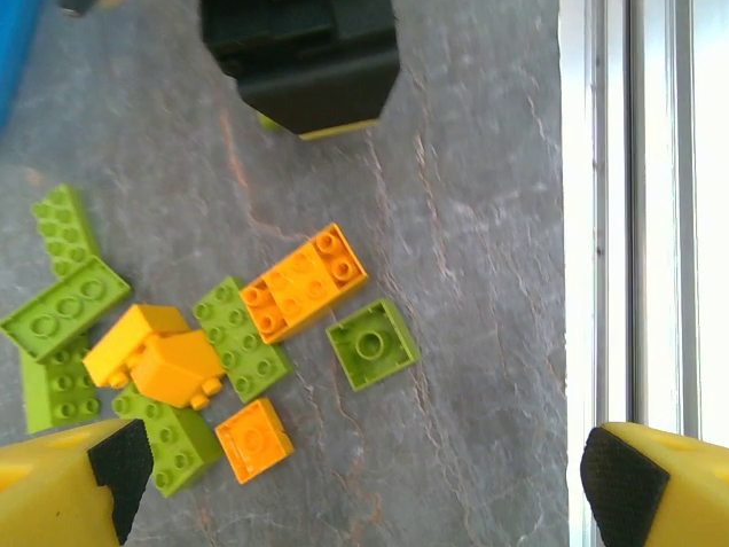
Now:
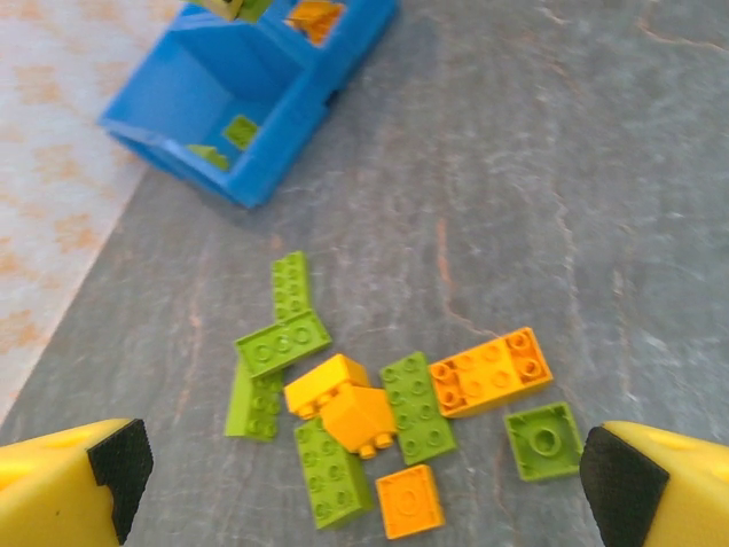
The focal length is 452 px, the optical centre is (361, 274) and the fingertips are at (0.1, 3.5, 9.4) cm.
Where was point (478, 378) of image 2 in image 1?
[292, 295]
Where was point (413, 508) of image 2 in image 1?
[258, 446]
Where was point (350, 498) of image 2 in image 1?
[190, 457]
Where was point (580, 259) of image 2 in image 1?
[380, 130]
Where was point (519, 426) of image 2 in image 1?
[343, 334]
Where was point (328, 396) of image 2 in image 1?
[136, 356]
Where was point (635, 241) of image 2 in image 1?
[431, 99]
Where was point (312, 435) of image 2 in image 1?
[132, 402]
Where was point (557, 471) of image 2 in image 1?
[388, 372]
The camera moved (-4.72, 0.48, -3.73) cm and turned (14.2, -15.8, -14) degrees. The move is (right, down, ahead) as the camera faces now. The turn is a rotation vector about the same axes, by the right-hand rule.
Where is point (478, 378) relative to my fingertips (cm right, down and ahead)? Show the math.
Match in image 1: (292, 295)
Lens distortion: small
With the camera's turn undone = (292, 295) rotated by (-14.2, 15.8, 14) degrees = (399, 407)
Disparity in x = 399 - 478 = -79 px
Pixels from centre = 399 - 361 = 38 px
Depth = (focal length * move right - pixels from centre * move ahead) / disparity = (452 * (-4.72) - 38 * (-3.73)) / (-79) = (-2133.44 - (-141.74)) / (-79) = -1991.7 / (-79) = 25.2 cm
Right of the camera = (x - centre x) * depth / focal length = (478 - 361) * 25.2 / 452 = 6.5 cm
Down from the camera = (y - centre y) * depth / focal length = (378 - 274) * 25.2 / 452 = 5.8 cm
From the fingertips = (right, down, depth) - fingertips = (6.5, 5.8, 25.2) - (0.1, 3.5, 9.4) = (6.4, 2.3, 15.8) cm
Between the fingers? no
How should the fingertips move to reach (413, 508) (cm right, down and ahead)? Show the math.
Match in image 1: (258, 446)
Lens distortion: small
With the camera's turn undone = (258, 446) rotated by (-14.2, 15.8, 14) degrees = (323, 561)
Disparity in x = 323 - 413 = -90 px
Pixels from centre = 323 - 361 = -38 px
Depth = (focal length * move right - pixels from centre * move ahead) / disparity = (452 * (-4.72) - (-38) * (-3.73)) / (-90) = (-2133.44 - 141.74) / (-90) = -2275.18 / (-90) = 25.3 cm
Right of the camera: about 2.9 cm
Down from the camera: about 13.3 cm
From the fingertips = (right, down, depth) - fingertips = (2.9, 13.3, 25.3) - (0.1, 3.5, 9.4) = (2.8, 9.8, 15.9) cm
Between the fingers? no
